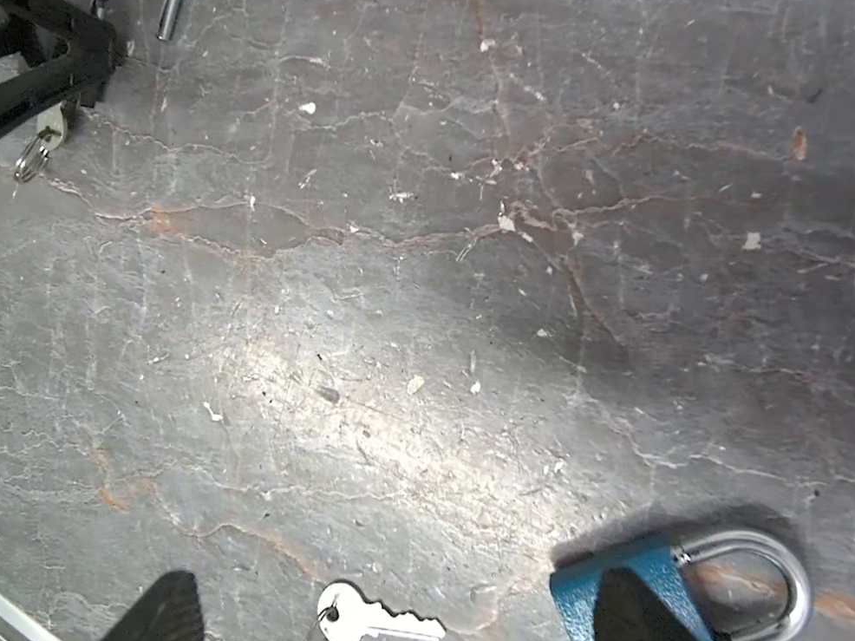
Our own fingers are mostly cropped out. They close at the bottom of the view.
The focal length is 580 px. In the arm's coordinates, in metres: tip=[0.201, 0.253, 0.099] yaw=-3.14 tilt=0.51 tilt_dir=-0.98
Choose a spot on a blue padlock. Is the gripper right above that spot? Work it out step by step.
Blue padlock: pixel (653, 553)
Going straight down, the gripper lands at: (478, 441)
Offset right in the picture ≈ 0.049 m
Offset up in the picture ≈ -0.022 m
Picture right, in the arm's axes = (cos(yaw), sin(yaw)) = (cos(-3.14), sin(-3.14)) = (-1.000, -0.002)
Picture up, in the arm's axes = (-sin(yaw), cos(yaw)) = (0.002, -1.000)
Move = offset right × picture right + offset up × picture up = 0.049 × (-1.000, -0.002) + (-0.022) × (0.002, -1.000) = (-0.049, 0.022) m
Goal = tip + move = (0.201, 0.253) + (-0.049, 0.022) = (0.152, 0.275) m
Distance to move = √((-0.049)² + 0.022²) = 0.054 m
Lined up (within 0.02 m)? 0.054 ≥ 0.02, so no
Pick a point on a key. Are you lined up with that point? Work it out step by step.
Key: pixel (353, 618)
Going straight down, the gripper lands at: (478, 441)
Offset right in the picture ≈ -0.042 m
Offset up in the picture ≈ -0.061 m
Picture right, in the arm's axes = (cos(yaw), sin(yaw)) = (cos(-3.14), sin(-3.14)) = (-1.000, -0.002)
Picture up, in the arm's axes = (-sin(yaw), cos(yaw)) = (0.002, -1.000)
Move = offset right × picture right + offset up × picture up = -0.042 × (-1.000, -0.002) + (-0.061) × (0.002, -1.000) = (0.042, 0.061) m
Goal = tip + move = (0.201, 0.253) + (0.042, 0.061) = (0.243, 0.314) m
Distance to move = √(0.042² + 0.061²) = 0.074 m
Lined up (within 0.02 m)? 0.074 ≥ 0.02, so no
